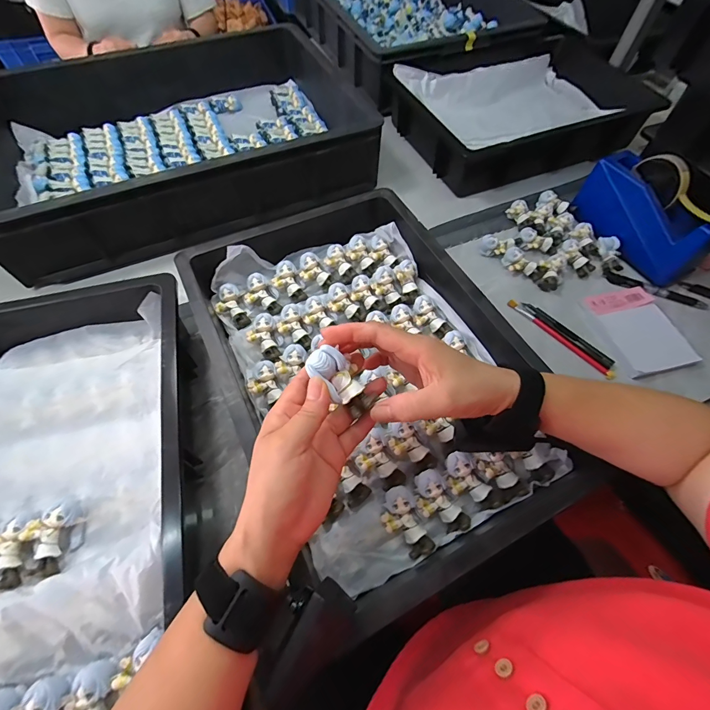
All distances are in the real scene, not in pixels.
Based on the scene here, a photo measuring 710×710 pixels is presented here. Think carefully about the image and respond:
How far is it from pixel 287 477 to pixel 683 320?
21.71 inches

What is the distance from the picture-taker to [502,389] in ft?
0.916

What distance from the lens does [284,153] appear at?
0.529 metres

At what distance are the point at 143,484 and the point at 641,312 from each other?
64.0cm

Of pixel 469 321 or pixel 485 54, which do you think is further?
pixel 485 54

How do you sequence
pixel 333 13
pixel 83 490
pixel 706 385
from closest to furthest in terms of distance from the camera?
pixel 83 490, pixel 706 385, pixel 333 13

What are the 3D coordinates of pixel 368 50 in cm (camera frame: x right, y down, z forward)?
(2.7, -60.2, 71.1)

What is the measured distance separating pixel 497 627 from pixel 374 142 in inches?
25.39

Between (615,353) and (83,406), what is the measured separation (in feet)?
2.149

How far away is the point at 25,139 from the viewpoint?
65.4 cm

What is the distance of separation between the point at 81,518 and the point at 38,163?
0.639 metres

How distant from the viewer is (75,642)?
11.69 inches

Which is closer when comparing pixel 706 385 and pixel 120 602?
pixel 120 602

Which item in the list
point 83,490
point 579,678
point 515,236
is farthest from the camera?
point 515,236

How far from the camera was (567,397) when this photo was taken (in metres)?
0.291

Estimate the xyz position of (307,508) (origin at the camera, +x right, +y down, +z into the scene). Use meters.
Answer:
(-0.033, 0.105, 0.245)

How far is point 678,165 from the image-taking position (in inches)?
18.40

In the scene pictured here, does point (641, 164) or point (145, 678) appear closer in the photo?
point (145, 678)

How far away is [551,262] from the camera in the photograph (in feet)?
1.762

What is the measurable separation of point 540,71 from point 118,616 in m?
1.087

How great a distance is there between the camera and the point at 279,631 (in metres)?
0.224

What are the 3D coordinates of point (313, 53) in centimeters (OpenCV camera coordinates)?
(-7.6, -55.6, 66.3)

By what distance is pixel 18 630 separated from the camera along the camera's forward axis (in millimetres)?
295
